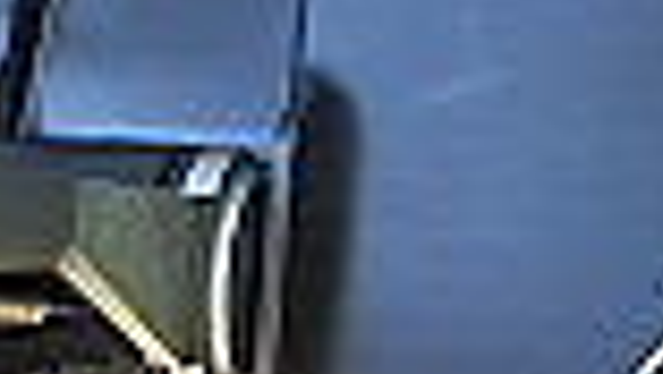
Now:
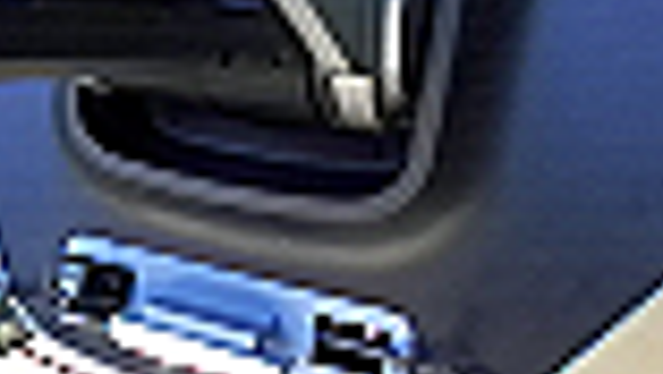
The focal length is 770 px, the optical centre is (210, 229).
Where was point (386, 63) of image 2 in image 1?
[215, 347]
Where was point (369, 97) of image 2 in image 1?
out of view
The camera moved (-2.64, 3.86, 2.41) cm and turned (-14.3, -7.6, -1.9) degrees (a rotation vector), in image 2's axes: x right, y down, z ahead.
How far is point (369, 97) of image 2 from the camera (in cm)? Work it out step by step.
Match in image 1: out of view, so can't triangulate
Depth ≈ 34.0 cm
